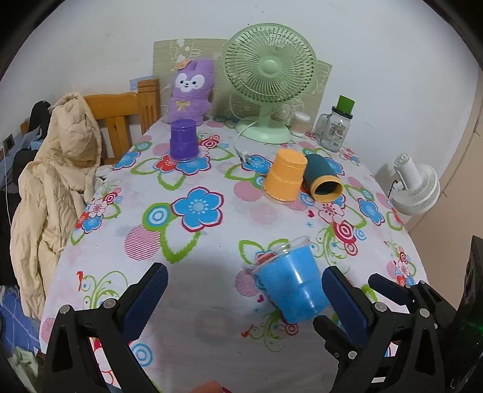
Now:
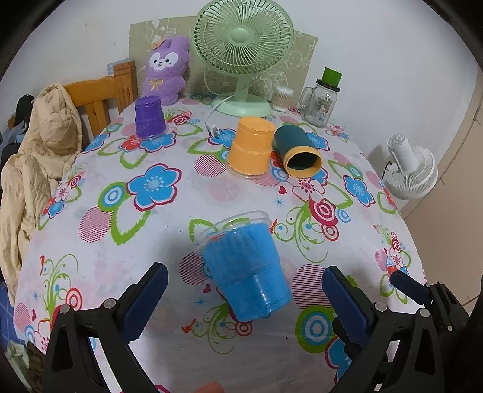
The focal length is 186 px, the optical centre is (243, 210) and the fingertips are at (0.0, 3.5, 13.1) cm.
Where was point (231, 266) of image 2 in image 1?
[284, 282]
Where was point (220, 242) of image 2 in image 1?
[275, 264]
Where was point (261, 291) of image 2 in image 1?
[308, 300]
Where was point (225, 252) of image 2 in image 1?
[279, 271]
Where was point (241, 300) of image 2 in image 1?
[293, 308]
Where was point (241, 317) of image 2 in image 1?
[291, 320]
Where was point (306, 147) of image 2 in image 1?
[330, 176]
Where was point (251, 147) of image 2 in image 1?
[288, 178]
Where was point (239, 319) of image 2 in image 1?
[289, 322]
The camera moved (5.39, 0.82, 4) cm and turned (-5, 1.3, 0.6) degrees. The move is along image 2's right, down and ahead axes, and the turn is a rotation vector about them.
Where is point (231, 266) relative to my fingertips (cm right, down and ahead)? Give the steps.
Same point in image 1: (284, 282)
Lens distortion: too large to triangulate
Depth by eye ≈ 13.6 cm
Right of the camera = (x - centre x) · depth / focal length = (231 - 243) · 13.6 / 186 = -0.9 cm
Down from the camera = (y - centre y) · depth / focal length = (266 - 210) · 13.6 / 186 = 4.1 cm
Offset = (right, down, depth) - fingertips = (-0.9, 4.1, 13.6) - (0.0, 3.5, 13.1) = (-0.9, 0.6, 0.5) cm
Between the fingers? yes
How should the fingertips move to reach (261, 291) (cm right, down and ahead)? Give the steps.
Same point in image 1: (308, 300)
Lens distortion: too large to triangulate
Depth by eye ≈ 13.0 cm
Right of the camera ≈ 1.4 cm
Down from the camera ≈ 6.1 cm
Offset = (right, down, depth) - fingertips = (1.4, 6.1, 13.0) - (0.0, 3.5, 13.1) = (1.4, 2.6, -0.1) cm
Between the fingers? no
